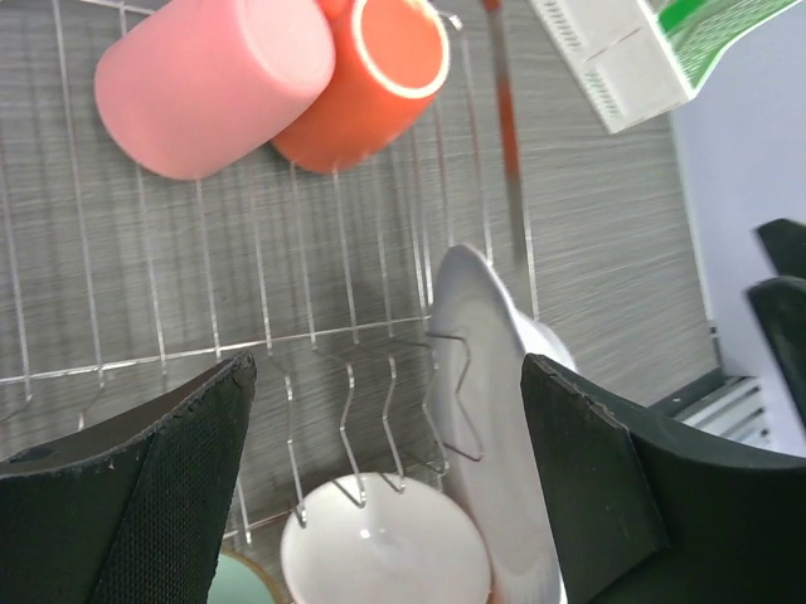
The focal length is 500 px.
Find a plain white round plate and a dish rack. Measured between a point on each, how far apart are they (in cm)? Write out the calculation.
Plain white round plate: pixel (407, 548), depth: about 29.1 cm
Dish rack: pixel (139, 277), depth: about 28.8 cm
Difference in the image plane: about 22.4 cm
Depth difference = 29.1 - 28.8 = 0.3 cm
Total distance = sqrt(difference in the image plane^2 + depth difference^2) = sqrt(22.4^2 + 0.3^2) = 22.4 cm
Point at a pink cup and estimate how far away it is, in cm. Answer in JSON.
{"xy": [210, 76], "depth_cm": 20.2}
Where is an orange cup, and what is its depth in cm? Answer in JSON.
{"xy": [393, 50], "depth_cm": 23.9}
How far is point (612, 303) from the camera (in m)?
0.513
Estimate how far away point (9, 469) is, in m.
0.067
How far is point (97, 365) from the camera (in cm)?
27.4
